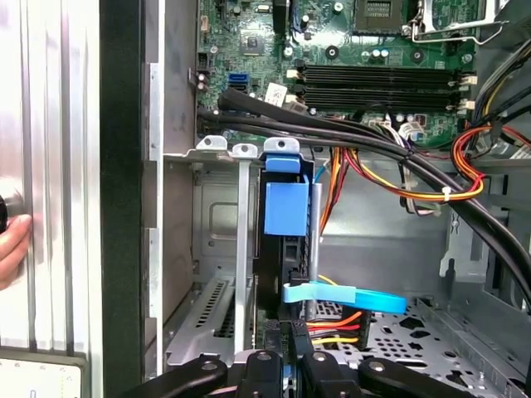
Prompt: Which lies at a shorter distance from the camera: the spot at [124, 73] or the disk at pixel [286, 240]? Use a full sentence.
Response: In the comparison between the spot at [124, 73] and the disk at pixel [286, 240], the closer to the camera is the spot at [124, 73].

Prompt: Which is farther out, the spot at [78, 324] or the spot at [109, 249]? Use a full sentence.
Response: In terms of distance to the camera, between the spot at [78, 324] and the spot at [109, 249] the larger belongs to the spot at [78, 324].

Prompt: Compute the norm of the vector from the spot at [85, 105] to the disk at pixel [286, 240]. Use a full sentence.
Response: A string stretched from the spot at [85, 105] to the disk at pixel [286, 240] would measure 26.5cm.

